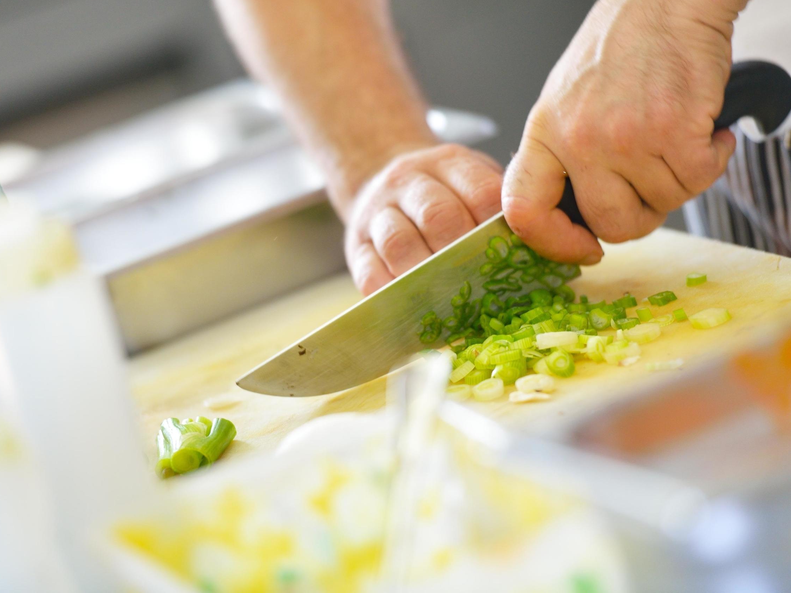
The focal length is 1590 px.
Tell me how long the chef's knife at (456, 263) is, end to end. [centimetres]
29.0cm

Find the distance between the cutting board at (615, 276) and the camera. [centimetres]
81.4cm

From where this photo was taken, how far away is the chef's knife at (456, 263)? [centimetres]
75.2cm

